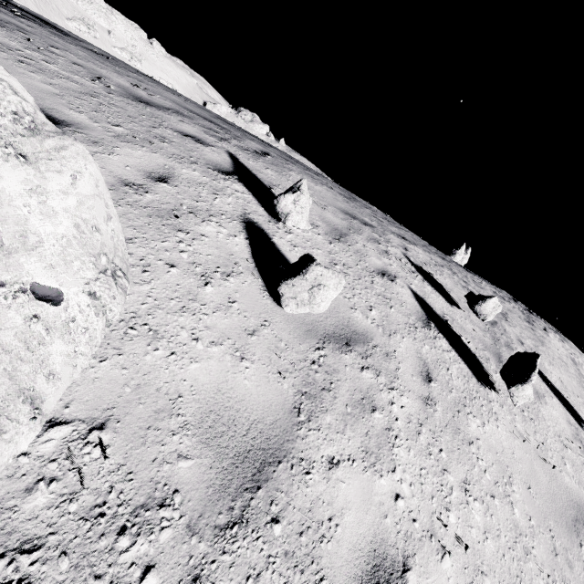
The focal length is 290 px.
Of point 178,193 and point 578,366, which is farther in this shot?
point 578,366

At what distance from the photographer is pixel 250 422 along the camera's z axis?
215 cm

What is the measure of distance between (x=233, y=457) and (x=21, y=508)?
1.04 m

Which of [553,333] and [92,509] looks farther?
[553,333]

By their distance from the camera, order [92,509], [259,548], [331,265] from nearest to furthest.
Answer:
[92,509] < [259,548] < [331,265]

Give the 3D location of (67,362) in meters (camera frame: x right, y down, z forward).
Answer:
(-1.32, 0.41, 1.71)

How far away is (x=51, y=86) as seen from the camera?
3.60m

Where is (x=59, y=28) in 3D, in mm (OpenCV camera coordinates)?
(-5163, -5853, 6492)

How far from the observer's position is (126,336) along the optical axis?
204 cm

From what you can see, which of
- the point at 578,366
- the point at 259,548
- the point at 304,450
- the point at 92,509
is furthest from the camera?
the point at 578,366

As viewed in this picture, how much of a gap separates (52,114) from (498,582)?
6.24 metres

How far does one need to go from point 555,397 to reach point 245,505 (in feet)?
25.5

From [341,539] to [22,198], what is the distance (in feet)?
9.75

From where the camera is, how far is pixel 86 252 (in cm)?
195

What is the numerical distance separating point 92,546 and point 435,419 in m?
3.33

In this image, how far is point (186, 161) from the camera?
13.2ft

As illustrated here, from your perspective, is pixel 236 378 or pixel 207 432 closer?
pixel 207 432

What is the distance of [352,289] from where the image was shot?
4238mm

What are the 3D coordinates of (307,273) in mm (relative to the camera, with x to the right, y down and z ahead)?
(161, -189, 2947)

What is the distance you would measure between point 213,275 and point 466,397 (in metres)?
3.84

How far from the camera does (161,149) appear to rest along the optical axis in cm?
389

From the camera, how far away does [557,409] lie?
6.05m

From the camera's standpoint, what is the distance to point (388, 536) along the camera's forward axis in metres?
2.21
